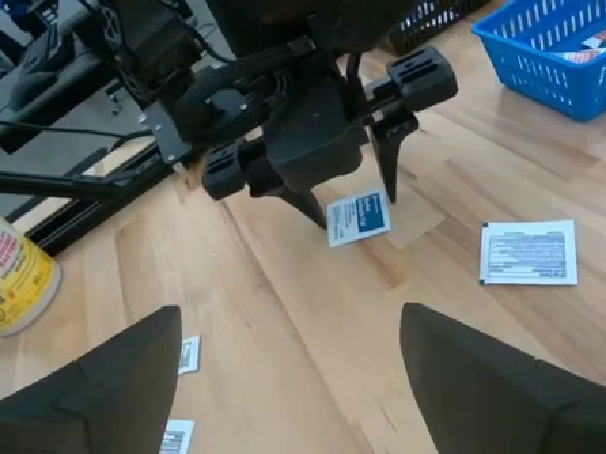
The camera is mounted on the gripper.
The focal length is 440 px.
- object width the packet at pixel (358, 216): 4.9 cm.
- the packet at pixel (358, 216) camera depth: 35.8 cm.
